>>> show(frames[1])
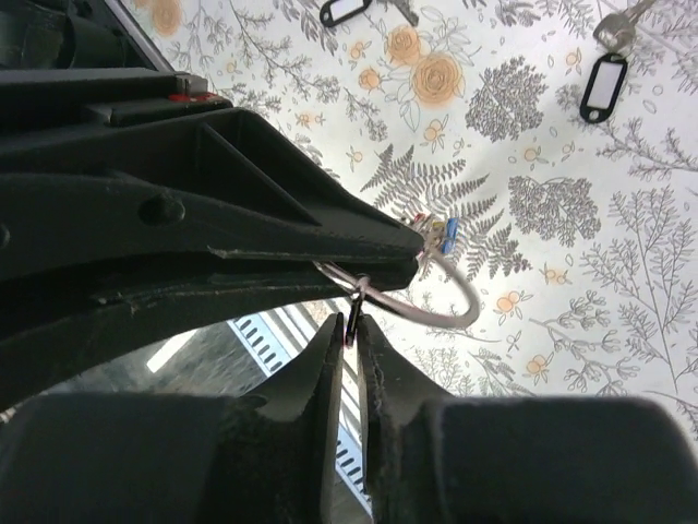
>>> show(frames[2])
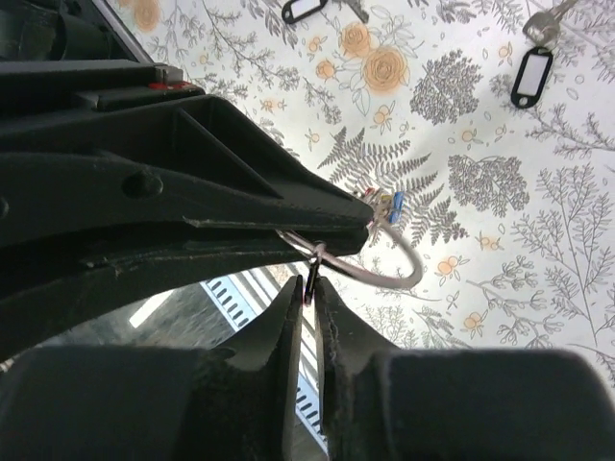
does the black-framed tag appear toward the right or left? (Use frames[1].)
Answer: Right
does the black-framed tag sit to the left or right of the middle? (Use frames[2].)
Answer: Right
